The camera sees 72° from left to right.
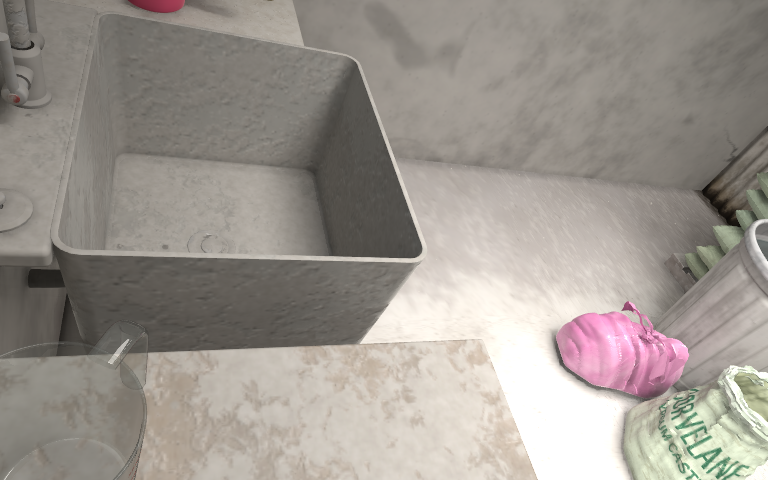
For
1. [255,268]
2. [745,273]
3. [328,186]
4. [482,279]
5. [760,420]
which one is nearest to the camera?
[255,268]

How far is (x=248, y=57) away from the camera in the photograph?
3.489ft

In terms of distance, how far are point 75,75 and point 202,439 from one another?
1.993ft

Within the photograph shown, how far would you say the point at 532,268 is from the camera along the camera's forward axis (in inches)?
86.96

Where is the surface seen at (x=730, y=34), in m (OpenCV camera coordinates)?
(1.506, -0.893, 2.316)

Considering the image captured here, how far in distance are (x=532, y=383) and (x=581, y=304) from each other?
1.680ft

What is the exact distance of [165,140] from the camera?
115.1cm

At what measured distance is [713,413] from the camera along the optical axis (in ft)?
5.00

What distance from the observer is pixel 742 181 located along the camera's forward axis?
2.98 meters

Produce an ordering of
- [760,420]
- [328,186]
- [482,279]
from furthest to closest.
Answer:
[482,279]
[760,420]
[328,186]

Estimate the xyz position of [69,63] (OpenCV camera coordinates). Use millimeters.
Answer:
(-482, -271, 817)

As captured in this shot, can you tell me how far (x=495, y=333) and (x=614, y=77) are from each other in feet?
4.26

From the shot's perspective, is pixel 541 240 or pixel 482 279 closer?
pixel 482 279

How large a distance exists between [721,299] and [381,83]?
1.44 metres

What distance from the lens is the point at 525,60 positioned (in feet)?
7.12

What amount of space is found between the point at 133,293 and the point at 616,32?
84.73 inches

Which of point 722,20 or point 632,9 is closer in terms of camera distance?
point 632,9

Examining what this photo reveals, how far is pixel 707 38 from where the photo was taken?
2.30 meters

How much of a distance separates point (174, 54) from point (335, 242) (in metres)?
0.48

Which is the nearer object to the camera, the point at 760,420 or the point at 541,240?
the point at 760,420

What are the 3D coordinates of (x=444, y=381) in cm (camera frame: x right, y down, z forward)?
(7.1, 16.7, 62.9)

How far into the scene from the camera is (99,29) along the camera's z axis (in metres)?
0.92

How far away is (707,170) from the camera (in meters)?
3.06
